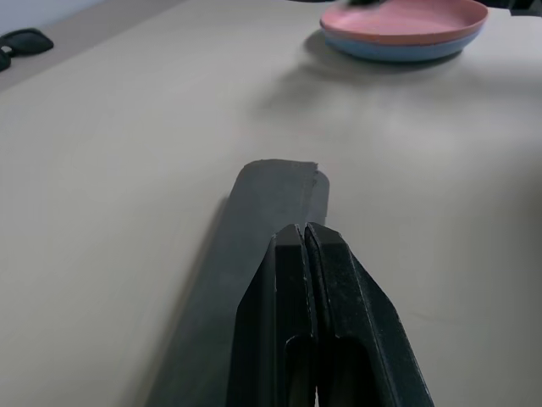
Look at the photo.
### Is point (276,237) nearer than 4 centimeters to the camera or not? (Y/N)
N

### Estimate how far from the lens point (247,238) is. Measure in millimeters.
160 millimeters

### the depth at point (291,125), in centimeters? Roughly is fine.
29 centimeters

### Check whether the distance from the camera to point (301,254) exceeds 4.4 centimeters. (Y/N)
Y

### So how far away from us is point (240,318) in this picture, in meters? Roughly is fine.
0.07 meters

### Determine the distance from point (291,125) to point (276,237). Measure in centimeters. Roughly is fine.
22 centimeters

